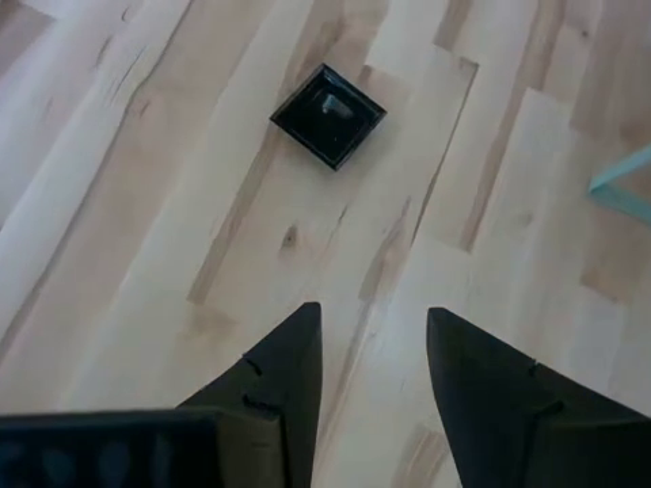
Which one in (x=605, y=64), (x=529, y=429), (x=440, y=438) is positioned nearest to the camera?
(x=529, y=429)

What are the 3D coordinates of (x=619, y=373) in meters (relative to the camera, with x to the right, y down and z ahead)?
(0.219, 0.097, 0.317)

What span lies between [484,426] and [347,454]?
0.243 meters

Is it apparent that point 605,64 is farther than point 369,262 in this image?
Yes

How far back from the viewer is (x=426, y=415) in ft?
0.982

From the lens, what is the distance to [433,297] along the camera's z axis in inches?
12.48

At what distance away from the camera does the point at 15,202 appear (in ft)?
1.000

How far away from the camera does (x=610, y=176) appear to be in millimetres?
325

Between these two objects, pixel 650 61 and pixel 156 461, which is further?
pixel 650 61

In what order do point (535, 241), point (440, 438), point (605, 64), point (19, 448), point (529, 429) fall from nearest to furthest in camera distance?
point (19, 448), point (529, 429), point (440, 438), point (535, 241), point (605, 64)

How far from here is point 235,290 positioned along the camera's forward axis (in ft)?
1.003

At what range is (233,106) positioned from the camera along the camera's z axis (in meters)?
0.334

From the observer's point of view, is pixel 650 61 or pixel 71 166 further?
pixel 650 61

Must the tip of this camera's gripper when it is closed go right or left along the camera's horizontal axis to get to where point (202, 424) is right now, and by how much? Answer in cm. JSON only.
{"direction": "left", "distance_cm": 2.4}

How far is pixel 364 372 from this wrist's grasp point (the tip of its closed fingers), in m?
0.205

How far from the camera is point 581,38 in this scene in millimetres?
376

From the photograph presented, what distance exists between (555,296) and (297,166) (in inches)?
8.56

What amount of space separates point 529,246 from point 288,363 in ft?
1.002

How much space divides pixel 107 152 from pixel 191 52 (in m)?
0.100

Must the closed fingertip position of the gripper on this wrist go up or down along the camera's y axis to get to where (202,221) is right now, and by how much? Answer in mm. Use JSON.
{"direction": "up", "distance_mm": 36}

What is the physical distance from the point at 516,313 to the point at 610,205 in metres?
0.124

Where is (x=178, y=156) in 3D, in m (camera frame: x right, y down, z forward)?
(-0.106, -0.063, 0.322)

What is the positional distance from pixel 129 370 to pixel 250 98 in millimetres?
211

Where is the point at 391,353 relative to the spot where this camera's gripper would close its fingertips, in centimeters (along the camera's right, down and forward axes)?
(3.2, 5.7, 19.7)

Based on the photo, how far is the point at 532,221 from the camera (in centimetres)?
33.6

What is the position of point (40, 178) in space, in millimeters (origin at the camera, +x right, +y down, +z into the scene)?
(-198, -46, 310)

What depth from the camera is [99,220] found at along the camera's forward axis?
0.307 m
